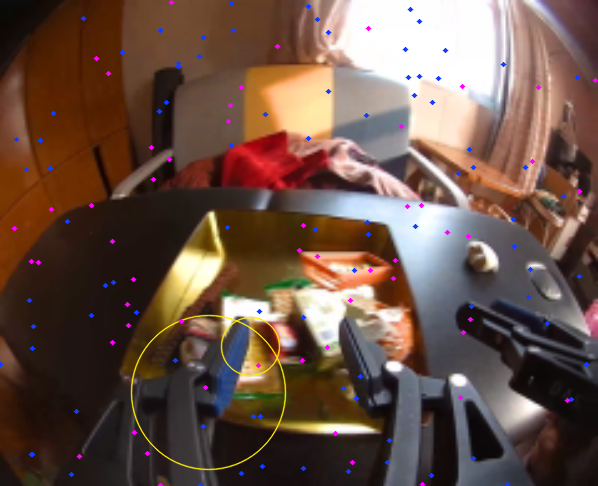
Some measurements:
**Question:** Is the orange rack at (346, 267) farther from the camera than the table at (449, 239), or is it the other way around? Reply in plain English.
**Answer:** The table, I'd say.

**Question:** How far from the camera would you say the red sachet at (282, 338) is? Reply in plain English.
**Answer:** That's 0.183 m.

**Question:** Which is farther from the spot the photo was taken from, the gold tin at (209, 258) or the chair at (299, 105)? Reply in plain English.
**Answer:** The chair is further away.

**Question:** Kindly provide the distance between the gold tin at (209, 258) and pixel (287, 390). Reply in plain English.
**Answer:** Roughly 0.221 m.

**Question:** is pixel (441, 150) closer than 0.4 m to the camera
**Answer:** Nope.

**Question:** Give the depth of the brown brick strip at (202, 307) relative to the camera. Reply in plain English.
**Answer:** Somewhere near 0.236 m.

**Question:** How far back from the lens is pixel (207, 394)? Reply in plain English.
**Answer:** 0.067 m from the camera.

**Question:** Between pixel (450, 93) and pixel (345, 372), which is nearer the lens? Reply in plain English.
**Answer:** That would be pixel (345, 372).

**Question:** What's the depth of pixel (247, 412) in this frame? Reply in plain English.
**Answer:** 0.180 m from the camera.

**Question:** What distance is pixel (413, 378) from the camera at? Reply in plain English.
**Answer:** The camera is 0.068 m from pixel (413, 378).

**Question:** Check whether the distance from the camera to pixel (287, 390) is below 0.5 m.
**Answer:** Yep.

